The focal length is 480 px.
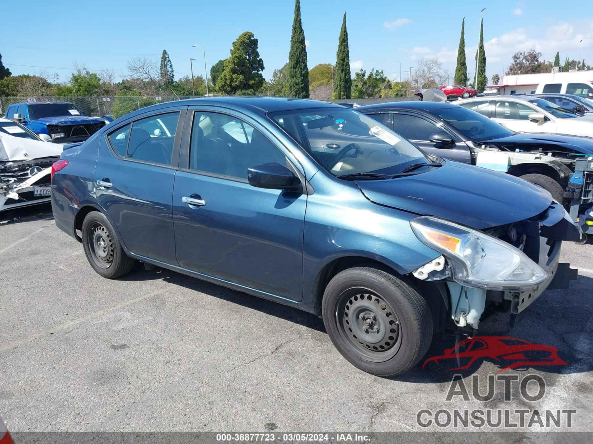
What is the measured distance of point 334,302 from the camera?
323 cm

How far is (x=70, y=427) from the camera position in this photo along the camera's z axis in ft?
9.16

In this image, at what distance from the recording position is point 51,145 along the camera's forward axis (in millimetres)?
8359

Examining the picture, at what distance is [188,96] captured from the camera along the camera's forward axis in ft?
105

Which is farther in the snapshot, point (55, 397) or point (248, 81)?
point (248, 81)

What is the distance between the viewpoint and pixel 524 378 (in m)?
3.17

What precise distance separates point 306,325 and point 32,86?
1541 inches

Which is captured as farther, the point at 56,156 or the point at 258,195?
the point at 56,156

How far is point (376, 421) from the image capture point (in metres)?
2.78

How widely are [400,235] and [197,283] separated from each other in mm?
2655

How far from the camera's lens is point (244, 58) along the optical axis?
172 ft

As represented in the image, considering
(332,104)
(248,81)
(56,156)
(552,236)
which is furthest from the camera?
(248,81)

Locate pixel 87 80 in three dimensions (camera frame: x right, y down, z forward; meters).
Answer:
(-15.66, -10.62, 36.28)

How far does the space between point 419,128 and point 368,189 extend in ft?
14.4

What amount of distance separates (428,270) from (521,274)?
54 cm

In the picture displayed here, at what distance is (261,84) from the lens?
54594 millimetres

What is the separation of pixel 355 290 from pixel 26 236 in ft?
18.6

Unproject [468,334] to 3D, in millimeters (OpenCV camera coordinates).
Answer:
(1085, 714, 3066)

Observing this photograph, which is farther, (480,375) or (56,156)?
(56,156)

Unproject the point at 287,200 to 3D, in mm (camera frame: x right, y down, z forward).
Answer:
(-64, -150, 3395)

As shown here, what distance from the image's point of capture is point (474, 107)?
11.0 meters

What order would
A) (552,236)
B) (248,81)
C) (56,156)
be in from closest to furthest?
(552,236)
(56,156)
(248,81)

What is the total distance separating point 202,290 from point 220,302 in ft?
1.24
